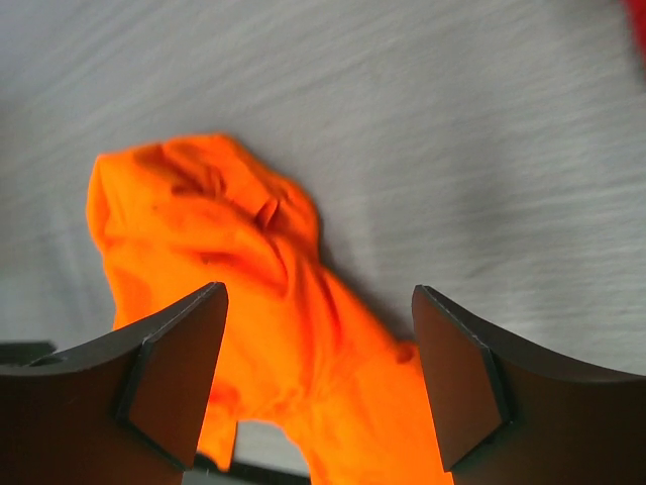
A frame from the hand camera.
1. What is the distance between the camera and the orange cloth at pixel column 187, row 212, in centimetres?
about 24.3 cm
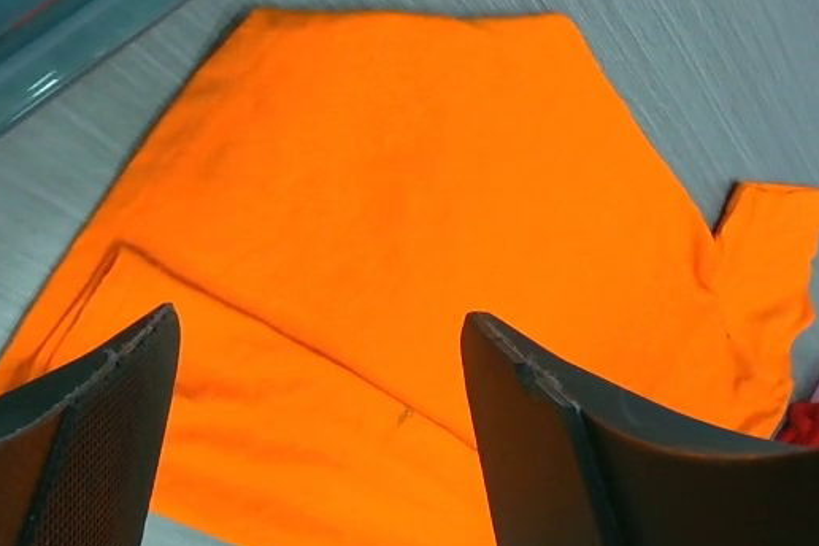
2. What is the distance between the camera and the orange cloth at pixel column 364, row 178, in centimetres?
about 29.9 cm
